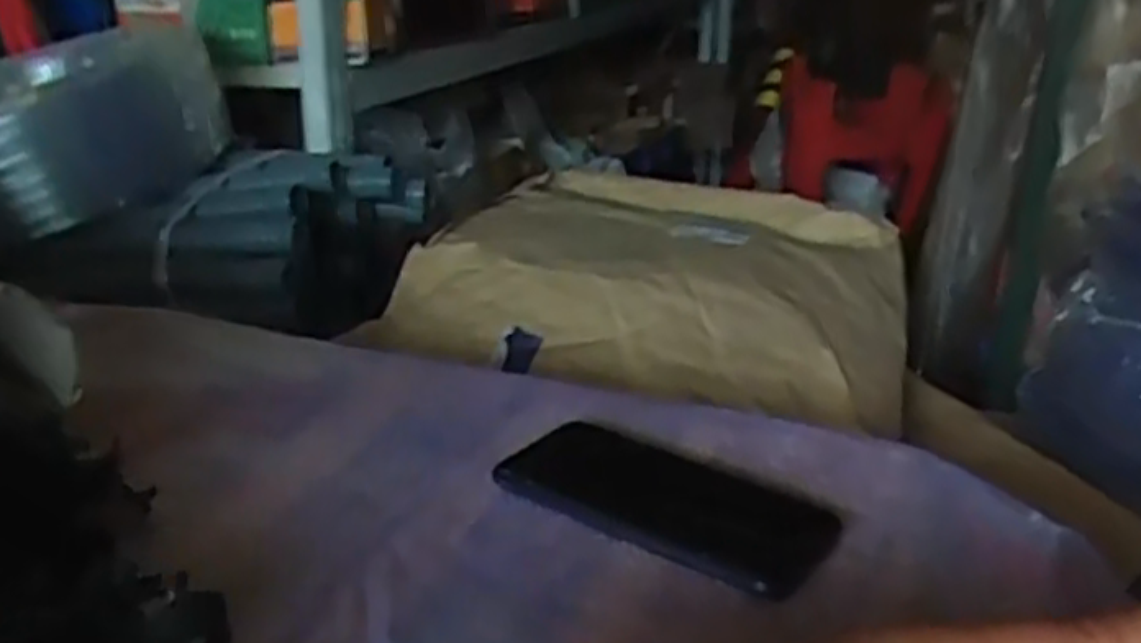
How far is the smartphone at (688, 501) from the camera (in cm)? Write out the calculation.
Edges: (521, 448), (820, 562)
Physical span parallel to the image plane ≈ 15.9 cm
Apparent span = √((820 − 521)² + (562 − 448)²) = 320 px
Focal length ≈ 1060 px
Distance = focal length × physical span ÷ apparent span = 1060 × 15.9 ÷ 320 = 52.7 cm
